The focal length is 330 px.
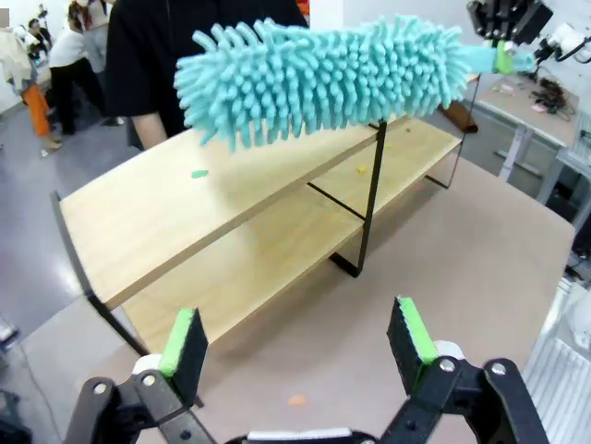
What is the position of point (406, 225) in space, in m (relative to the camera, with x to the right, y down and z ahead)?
(0.268, -0.004, 0.779)

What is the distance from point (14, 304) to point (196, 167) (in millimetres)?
2037

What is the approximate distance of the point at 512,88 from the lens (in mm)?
1688

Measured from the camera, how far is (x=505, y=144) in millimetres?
2434

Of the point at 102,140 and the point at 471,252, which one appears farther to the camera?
the point at 102,140

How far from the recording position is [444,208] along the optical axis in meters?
0.814

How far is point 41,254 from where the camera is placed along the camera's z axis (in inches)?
70.03

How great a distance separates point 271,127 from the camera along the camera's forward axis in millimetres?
275

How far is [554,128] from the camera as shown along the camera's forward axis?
54.48 inches

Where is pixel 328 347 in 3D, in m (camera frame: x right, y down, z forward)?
(0.059, 0.217, 0.577)

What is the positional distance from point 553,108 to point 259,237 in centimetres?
204.8

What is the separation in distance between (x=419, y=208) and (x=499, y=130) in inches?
99.27

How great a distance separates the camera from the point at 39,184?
2307 millimetres

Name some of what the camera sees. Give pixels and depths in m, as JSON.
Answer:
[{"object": "shelves", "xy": [139, 222], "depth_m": 0.328}]

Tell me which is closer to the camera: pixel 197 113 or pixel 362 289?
pixel 197 113

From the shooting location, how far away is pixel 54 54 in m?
2.124

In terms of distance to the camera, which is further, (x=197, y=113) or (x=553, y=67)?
(x=553, y=67)
